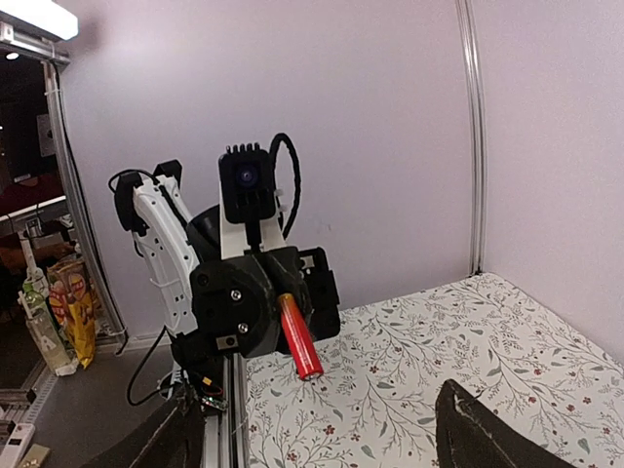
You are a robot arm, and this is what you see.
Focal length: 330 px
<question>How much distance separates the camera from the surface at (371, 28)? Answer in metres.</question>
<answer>0.676 metres</answer>
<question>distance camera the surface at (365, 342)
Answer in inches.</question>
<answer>26.8 inches</answer>
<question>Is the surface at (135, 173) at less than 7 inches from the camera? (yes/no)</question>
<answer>no</answer>
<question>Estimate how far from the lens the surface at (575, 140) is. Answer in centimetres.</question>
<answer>50.8 centimetres</answer>
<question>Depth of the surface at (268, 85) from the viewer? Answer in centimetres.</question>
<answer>67.3 centimetres</answer>
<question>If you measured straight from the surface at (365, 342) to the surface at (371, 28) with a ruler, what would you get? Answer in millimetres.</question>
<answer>716 millimetres</answer>
